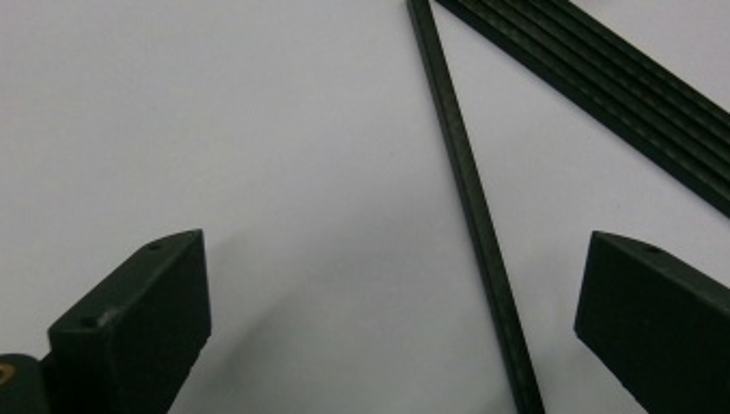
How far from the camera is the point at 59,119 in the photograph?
13.7cm

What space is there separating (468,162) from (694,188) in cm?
6.3

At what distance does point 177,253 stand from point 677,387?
0.272ft

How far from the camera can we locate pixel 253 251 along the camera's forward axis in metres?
0.119

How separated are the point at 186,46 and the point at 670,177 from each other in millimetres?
153

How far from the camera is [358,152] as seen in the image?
0.442 ft

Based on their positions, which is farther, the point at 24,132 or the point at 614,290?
the point at 24,132

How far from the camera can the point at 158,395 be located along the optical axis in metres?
0.070

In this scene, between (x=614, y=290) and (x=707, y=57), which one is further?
(x=707, y=57)

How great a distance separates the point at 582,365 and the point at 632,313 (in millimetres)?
35

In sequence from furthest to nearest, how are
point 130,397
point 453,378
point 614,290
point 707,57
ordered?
point 707,57
point 453,378
point 614,290
point 130,397

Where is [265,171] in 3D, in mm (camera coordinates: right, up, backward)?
(-28, 10, -131)

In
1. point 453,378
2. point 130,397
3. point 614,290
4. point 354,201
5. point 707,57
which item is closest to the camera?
point 130,397

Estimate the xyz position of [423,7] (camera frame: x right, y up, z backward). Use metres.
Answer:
(0.019, 0.067, -0.160)

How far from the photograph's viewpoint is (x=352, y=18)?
0.161m

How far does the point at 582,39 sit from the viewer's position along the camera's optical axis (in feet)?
0.504

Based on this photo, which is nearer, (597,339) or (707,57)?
(597,339)

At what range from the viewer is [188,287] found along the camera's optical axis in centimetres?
8.3

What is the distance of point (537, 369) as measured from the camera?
10.8 cm

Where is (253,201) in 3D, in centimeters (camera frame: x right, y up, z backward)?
(-3.0, 0.1, -12.6)

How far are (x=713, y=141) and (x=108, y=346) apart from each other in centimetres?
15.9

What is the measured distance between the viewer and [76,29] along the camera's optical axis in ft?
0.508

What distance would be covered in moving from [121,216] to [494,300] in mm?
99
